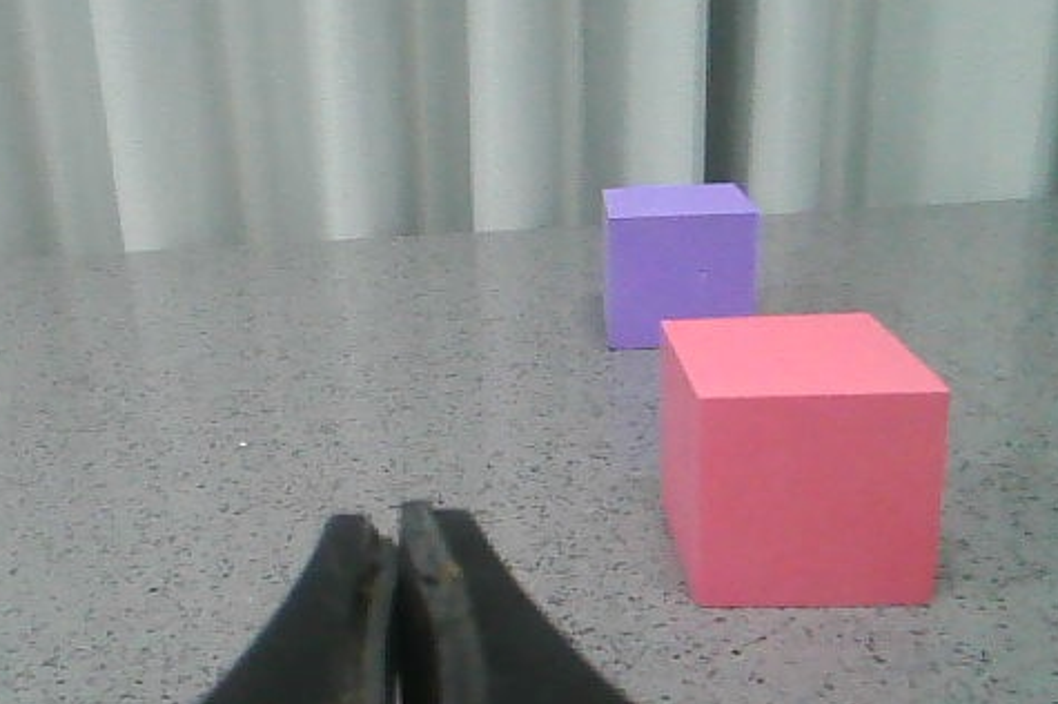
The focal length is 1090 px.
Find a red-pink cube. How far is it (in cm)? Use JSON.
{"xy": [800, 419], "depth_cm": 27.1}
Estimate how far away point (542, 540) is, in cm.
33.0
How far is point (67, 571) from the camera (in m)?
0.33
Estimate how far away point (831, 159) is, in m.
0.70
